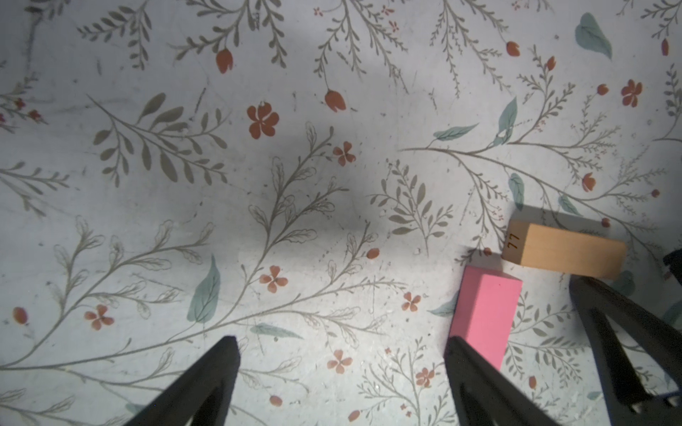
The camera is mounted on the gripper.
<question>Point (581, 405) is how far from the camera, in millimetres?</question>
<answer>176 millimeters</answer>
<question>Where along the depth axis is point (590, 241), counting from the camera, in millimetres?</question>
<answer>146 millimeters</answer>
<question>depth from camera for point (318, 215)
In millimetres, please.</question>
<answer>132 millimeters</answer>
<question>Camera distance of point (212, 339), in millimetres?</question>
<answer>130 millimeters</answer>
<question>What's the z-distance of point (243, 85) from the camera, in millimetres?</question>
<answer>119 millimeters</answer>
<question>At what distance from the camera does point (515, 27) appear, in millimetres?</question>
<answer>138 millimeters</answer>
